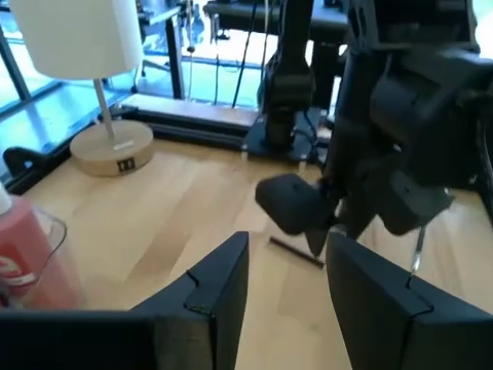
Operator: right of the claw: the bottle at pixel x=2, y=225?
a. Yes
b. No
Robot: b
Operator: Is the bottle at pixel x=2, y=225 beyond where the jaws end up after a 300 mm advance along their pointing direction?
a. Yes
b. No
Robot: b
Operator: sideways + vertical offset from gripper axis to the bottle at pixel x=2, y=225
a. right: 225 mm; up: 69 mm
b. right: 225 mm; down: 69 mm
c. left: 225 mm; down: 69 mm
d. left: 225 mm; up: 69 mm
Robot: c
